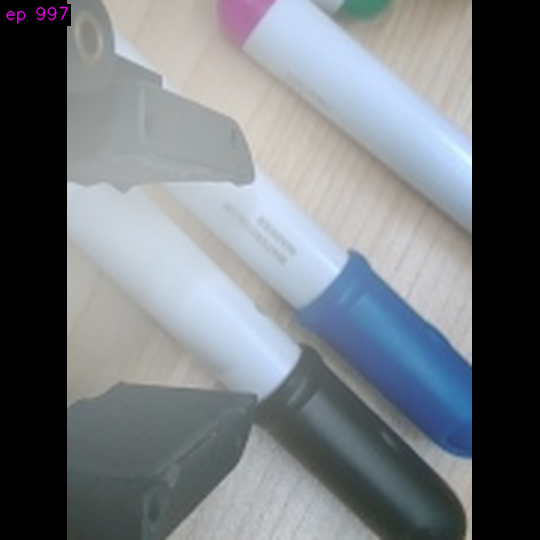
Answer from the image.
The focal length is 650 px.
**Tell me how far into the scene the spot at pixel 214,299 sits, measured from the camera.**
11.4 cm

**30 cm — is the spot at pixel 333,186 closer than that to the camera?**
Yes

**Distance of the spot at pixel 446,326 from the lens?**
14.0 cm

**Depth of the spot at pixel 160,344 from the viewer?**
12.4 cm

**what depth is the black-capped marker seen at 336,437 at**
11.6 cm

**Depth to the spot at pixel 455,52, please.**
14.5 cm

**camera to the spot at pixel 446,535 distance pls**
12.0 cm

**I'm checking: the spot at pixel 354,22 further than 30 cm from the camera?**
No

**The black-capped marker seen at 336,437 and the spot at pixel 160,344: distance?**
3.7 cm

